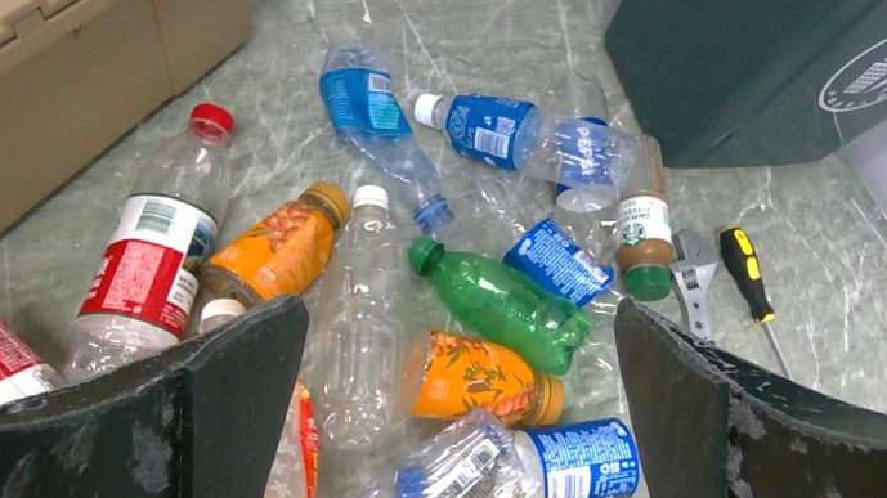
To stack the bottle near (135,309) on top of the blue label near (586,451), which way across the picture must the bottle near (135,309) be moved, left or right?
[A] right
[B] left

[A]

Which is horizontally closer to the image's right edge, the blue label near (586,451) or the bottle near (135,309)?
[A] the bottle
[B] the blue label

[B]

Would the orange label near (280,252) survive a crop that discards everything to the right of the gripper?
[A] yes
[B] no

[A]

